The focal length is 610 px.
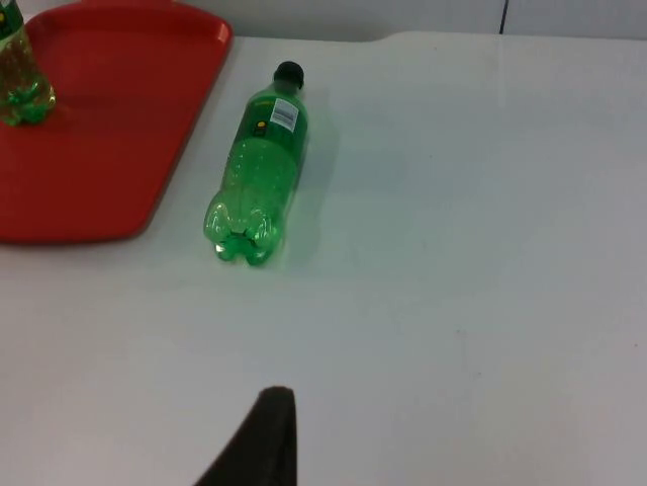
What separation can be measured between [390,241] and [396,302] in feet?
0.21

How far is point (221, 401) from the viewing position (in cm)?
43.1

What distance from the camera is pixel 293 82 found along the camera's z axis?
624 millimetres

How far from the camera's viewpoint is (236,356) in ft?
1.49

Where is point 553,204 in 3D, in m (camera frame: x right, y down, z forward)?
(0.202, -0.050, 0.542)

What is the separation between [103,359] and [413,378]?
227 millimetres

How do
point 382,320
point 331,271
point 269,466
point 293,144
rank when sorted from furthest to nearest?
1. point 293,144
2. point 331,271
3. point 382,320
4. point 269,466

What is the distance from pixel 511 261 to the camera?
1.648 ft

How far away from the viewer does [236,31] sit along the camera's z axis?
0.76 meters

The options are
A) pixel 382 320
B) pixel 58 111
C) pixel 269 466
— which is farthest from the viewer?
pixel 58 111

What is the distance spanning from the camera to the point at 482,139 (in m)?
0.60

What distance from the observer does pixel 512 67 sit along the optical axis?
67.7 centimetres

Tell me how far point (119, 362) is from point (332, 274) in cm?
17.5

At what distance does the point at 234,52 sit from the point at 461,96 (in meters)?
0.27

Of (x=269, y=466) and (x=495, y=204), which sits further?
(x=495, y=204)

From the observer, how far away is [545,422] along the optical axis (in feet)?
1.35

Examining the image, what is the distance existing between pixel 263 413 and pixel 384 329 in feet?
1.20

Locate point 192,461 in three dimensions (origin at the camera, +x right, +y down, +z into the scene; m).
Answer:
(-0.085, 0.131, 0.405)

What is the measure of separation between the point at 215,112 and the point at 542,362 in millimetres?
405

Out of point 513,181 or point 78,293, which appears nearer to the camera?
point 78,293

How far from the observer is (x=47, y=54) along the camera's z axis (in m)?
0.72

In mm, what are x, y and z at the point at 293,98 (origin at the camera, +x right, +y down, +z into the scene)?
(-27, -152, 581)

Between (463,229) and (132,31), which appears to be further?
(132,31)
